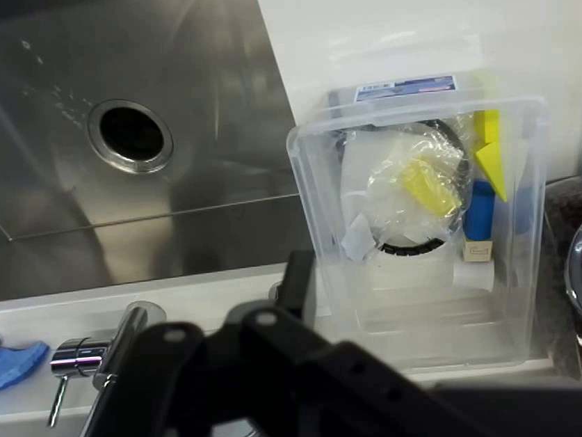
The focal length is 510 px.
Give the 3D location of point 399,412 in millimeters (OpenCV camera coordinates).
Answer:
(17, 30, 78)

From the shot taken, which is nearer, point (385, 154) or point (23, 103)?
point (385, 154)

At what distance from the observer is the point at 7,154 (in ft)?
2.668

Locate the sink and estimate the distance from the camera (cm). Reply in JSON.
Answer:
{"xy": [212, 104], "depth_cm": 70.9}

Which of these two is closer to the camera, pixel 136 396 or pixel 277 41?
pixel 136 396

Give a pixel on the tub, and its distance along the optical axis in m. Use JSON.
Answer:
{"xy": [425, 312], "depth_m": 0.617}

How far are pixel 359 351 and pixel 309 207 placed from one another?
348 mm

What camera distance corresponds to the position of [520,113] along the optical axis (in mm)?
457

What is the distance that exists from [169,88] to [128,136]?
4.39 inches

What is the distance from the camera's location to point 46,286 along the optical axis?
811mm

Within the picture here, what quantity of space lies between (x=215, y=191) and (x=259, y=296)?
0.199 meters

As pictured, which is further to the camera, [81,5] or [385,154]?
[81,5]

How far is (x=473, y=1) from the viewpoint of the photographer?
1.371 feet

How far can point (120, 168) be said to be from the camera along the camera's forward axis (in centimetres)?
80.3

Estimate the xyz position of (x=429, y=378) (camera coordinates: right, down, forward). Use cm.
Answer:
(15.8, 18.3, 56.8)

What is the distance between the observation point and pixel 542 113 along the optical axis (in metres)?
0.358

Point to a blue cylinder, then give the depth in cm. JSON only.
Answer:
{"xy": [480, 211], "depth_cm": 51.7}

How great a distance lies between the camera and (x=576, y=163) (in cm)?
49.7

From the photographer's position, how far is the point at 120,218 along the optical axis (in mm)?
867

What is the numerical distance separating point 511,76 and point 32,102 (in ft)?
2.065
